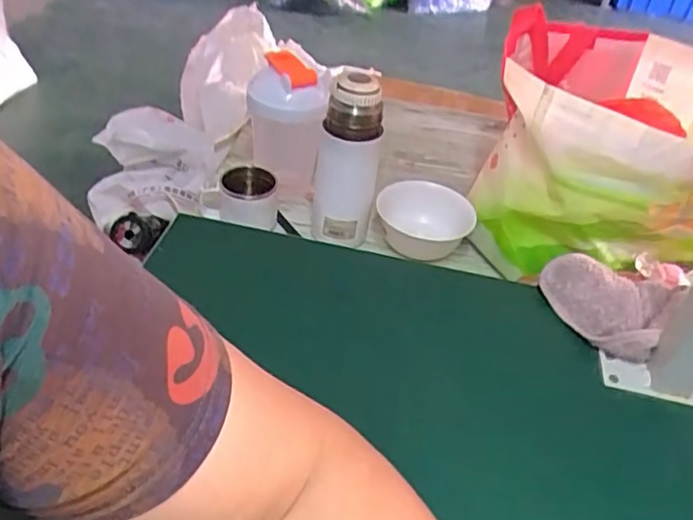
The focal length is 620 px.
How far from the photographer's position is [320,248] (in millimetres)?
614

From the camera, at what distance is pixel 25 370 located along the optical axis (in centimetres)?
21.1

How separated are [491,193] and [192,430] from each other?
1.877 feet

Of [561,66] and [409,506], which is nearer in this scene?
[409,506]

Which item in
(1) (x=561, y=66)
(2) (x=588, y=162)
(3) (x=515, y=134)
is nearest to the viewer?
(2) (x=588, y=162)

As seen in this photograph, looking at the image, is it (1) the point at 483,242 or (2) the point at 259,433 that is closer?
(2) the point at 259,433

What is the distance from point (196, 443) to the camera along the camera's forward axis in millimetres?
272

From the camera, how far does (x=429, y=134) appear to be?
103.8 centimetres

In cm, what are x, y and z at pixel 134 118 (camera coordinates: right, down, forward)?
(-41.1, -27.4, 119.7)

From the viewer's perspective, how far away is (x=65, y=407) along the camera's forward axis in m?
0.224

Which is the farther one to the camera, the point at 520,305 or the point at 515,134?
the point at 515,134

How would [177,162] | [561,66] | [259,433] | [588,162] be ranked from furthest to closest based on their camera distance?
1. [177,162]
2. [561,66]
3. [588,162]
4. [259,433]

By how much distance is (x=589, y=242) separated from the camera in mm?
657

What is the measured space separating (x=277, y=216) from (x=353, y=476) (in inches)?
19.11

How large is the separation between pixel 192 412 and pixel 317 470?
8.3cm

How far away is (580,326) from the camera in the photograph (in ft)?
1.836

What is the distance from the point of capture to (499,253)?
0.736 m

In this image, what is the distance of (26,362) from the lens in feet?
0.691

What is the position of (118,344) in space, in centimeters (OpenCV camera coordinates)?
(-8.7, 3.2, 23.6)

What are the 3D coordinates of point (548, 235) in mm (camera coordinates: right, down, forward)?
(220, -27, 675)

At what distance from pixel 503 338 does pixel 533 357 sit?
0.097ft

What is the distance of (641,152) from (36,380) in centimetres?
57.5

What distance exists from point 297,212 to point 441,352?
0.330 metres
